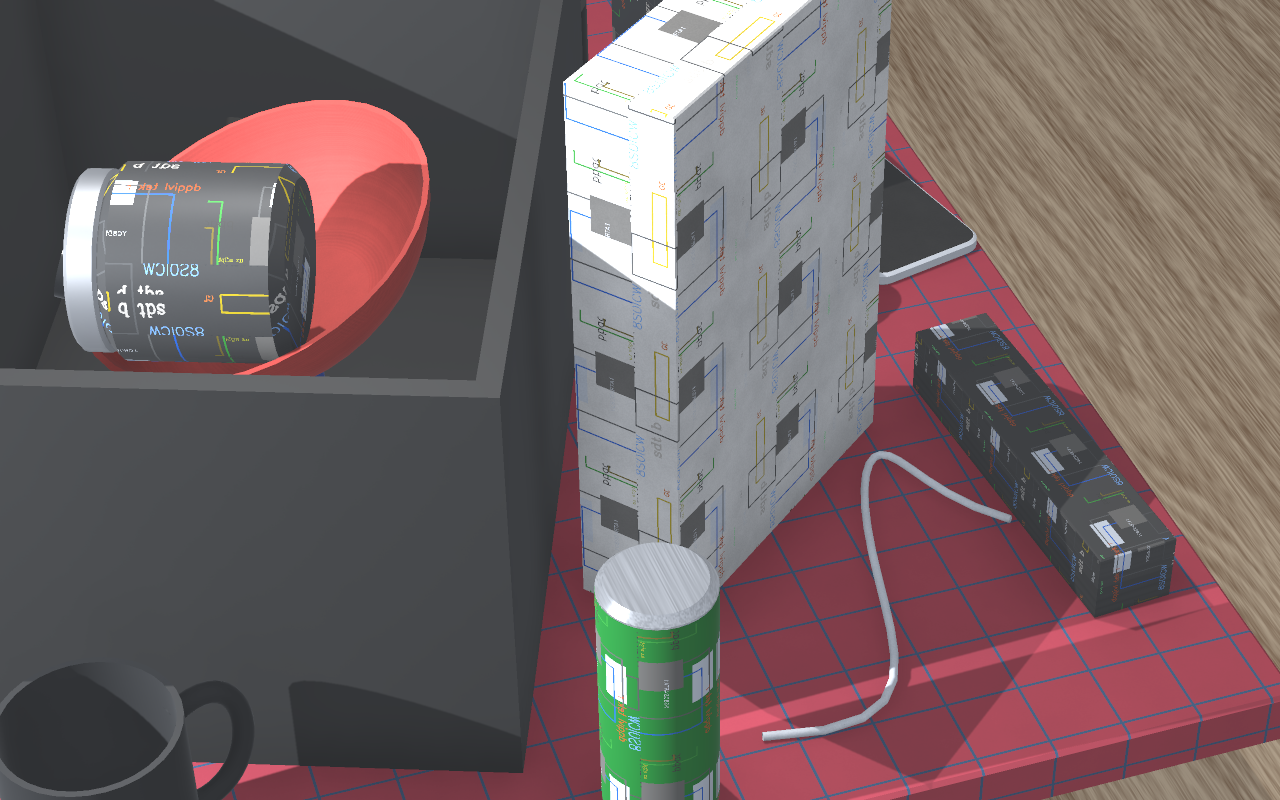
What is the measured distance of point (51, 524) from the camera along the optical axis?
1215 mm

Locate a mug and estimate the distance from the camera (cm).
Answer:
[113, 735], 123.8 cm

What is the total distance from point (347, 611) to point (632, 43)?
275 millimetres

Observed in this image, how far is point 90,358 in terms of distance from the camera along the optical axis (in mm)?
1533

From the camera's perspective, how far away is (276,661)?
125.9 cm

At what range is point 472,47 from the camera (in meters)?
1.509

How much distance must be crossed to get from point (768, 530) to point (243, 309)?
0.317 metres

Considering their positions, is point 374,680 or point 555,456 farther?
point 555,456

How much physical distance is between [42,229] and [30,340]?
0.063m

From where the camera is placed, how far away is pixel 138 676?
47.64 inches

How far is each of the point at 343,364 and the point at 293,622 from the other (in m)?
0.305

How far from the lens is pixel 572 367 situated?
150.8 centimetres

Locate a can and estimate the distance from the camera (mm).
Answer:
(658, 674), 1196 mm

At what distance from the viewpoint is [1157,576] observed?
1.366 metres

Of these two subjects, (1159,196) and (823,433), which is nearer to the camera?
(823,433)

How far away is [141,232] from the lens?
4.030 feet

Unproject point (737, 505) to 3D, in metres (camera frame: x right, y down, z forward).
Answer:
(0.047, 0.051, 1.371)

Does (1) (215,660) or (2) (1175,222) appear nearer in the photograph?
(1) (215,660)

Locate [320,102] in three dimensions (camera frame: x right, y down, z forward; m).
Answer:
(-0.153, -0.143, 1.365)
